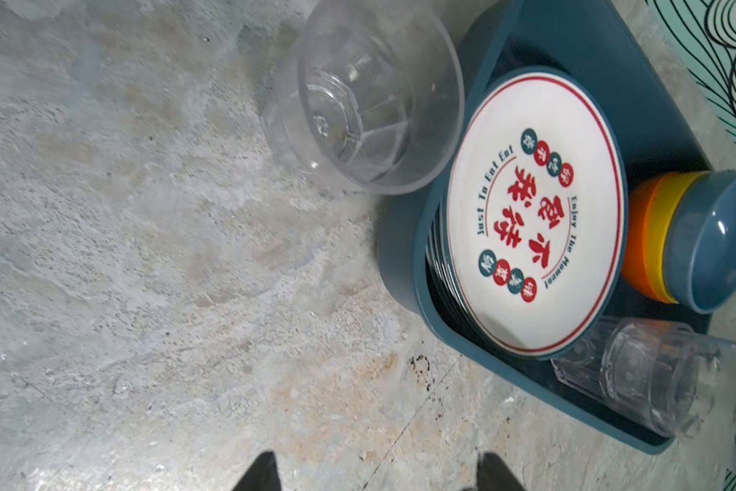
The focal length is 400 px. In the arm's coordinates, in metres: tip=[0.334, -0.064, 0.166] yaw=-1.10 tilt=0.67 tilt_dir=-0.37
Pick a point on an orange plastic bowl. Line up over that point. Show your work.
Orange plastic bowl: at (654, 201)
Spot straight below the gripper: (232, 325)
Error right in the image ~ 0.335 m
Error up in the image ~ 0.071 m
Image right, in the arm's axes = (cos(yaw), sin(yaw)) = (cos(-1.10), sin(-1.10)) = (0.454, -0.891)
Image up, in the arm's axes = (-sin(yaw), cos(yaw)) = (0.891, 0.454)
Move = error right * image right + error up * image up = 0.335 * (0.454, -0.891) + 0.071 * (0.891, 0.454) = (0.215, -0.266) m
Goal = tip + move = (0.334, -0.064) + (0.215, -0.266) = (0.549, -0.330) m
Distance to move = sqrt(0.215**2 + (-0.266)**2) = 0.342 m
Lined up to begin with (within 0.02 m)? 0.342 >= 0.02, so no
